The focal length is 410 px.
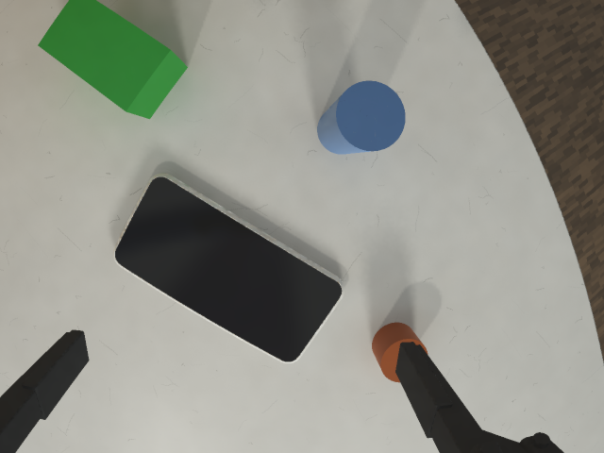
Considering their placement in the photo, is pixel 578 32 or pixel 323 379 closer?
pixel 323 379

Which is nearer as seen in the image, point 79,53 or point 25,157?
point 79,53

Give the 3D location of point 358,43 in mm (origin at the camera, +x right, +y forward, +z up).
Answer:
(37, 243, 116)

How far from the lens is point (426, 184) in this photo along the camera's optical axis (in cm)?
25.9

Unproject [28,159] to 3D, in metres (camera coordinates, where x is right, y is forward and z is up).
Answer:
(-0.191, 0.240, 0.048)

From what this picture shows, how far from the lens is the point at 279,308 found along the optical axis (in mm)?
258

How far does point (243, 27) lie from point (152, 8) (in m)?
0.063

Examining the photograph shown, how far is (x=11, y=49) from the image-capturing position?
8.91 inches

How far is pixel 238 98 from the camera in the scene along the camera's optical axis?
244 mm

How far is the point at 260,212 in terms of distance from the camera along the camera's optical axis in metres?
0.256

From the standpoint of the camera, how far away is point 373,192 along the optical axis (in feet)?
0.847

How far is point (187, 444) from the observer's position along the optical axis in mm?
281

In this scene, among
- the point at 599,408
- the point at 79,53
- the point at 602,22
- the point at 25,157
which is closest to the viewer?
the point at 79,53

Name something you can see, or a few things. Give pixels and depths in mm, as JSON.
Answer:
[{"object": "cap", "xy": [390, 346], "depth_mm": 245}, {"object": "block", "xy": [113, 56], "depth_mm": 194}, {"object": "phone", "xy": [226, 269], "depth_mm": 252}, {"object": "cylinder", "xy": [362, 120], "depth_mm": 167}]

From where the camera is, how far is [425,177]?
258 mm

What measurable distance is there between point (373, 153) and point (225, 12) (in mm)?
131

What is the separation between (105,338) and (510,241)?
0.298 m

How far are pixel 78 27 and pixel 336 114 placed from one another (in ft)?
0.514
